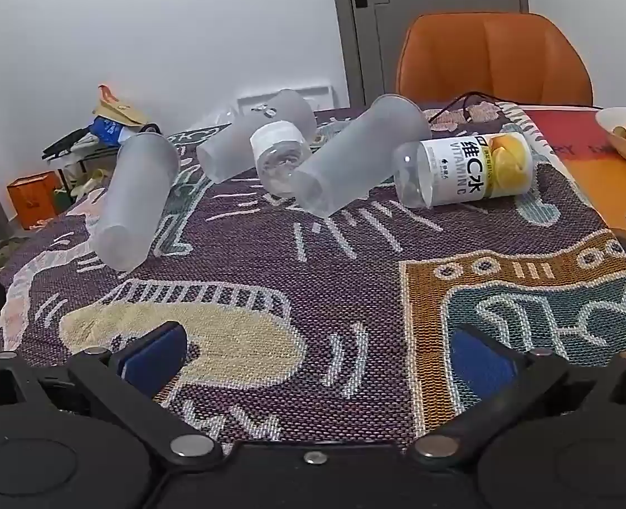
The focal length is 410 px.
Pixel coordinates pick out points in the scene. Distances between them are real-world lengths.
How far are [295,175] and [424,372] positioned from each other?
223 mm

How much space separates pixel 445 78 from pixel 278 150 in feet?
1.953

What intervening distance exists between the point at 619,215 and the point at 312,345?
323 millimetres

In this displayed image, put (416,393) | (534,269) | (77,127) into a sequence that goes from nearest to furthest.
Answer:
(416,393), (534,269), (77,127)

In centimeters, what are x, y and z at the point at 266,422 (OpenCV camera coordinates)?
(-2.6, 9.5, 22.2)

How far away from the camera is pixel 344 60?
1.695 metres

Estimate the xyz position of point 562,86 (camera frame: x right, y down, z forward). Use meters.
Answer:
(0.561, -0.366, 0.756)

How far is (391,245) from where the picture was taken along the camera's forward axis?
13.40 inches

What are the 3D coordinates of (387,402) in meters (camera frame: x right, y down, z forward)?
(0.041, 0.083, 0.221)

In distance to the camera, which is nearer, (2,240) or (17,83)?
(17,83)

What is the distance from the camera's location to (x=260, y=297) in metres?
0.315

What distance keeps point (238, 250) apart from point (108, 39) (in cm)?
196.4

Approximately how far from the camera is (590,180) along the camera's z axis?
39.1 centimetres

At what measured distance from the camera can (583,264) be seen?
0.266 meters

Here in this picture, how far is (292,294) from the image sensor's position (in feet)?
1.024

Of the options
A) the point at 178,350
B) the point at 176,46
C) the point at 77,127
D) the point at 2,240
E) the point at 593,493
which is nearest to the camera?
the point at 593,493

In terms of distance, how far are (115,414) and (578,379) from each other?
9.4 cm

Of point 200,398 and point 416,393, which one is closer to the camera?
point 416,393

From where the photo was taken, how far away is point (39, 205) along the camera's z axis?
7.135 ft

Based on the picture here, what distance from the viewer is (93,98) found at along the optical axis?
6.234ft

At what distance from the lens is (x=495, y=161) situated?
13.29 inches

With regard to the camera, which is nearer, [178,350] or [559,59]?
[178,350]

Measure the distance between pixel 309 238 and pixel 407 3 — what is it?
5.244 feet
